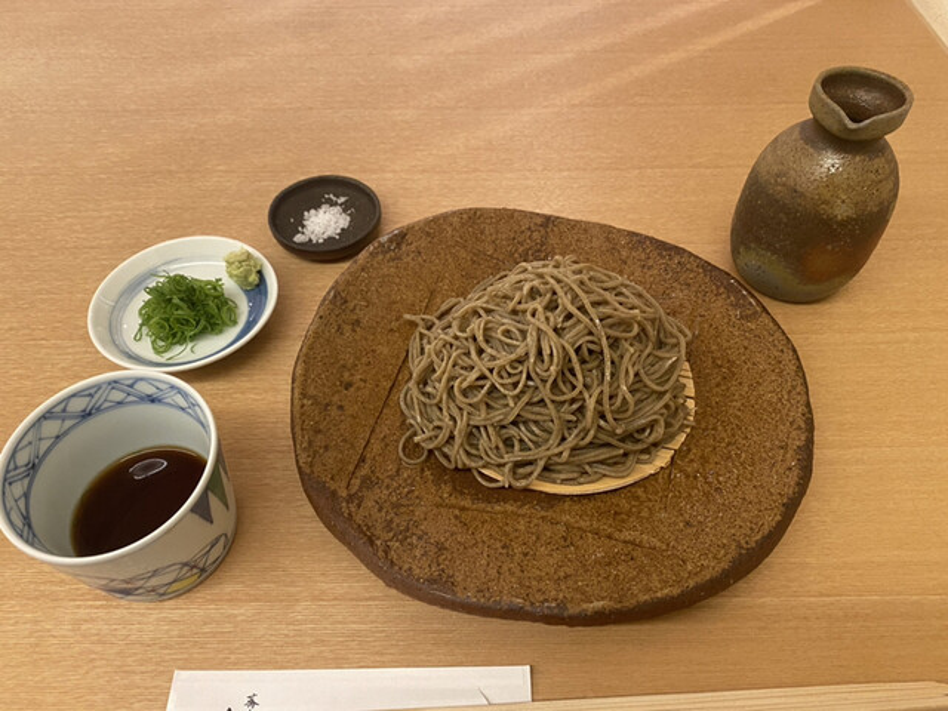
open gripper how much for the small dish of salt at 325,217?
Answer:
Around 2.6 in, I'd say.
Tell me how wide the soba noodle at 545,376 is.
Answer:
5.3 in
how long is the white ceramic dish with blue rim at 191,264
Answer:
Somewhere around 4.0 in.
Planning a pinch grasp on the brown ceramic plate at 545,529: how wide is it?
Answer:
Approximately 9.1 in.
